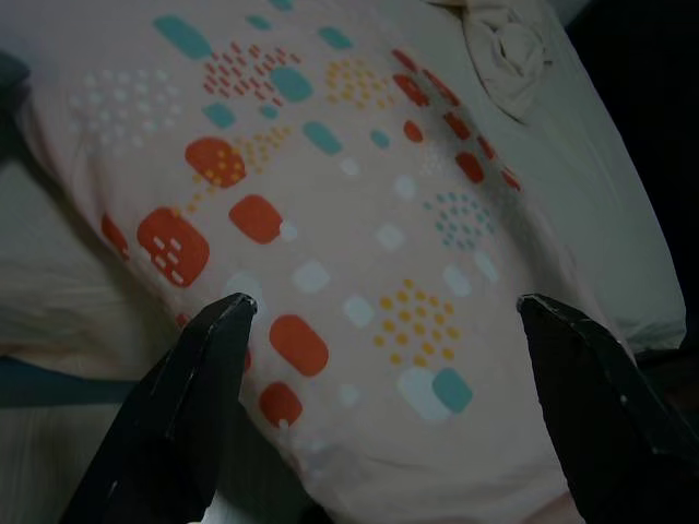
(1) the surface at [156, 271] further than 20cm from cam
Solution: yes
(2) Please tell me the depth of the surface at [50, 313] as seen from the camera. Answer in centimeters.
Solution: About 29.4cm from the camera.
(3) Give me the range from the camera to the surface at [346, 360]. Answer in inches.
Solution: 10.1in.
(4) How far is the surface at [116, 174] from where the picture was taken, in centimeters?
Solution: Approximately 25.1cm.
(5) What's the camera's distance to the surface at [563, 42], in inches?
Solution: It's 41.9in away.
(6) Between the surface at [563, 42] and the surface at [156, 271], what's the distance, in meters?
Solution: 1.151m or so.
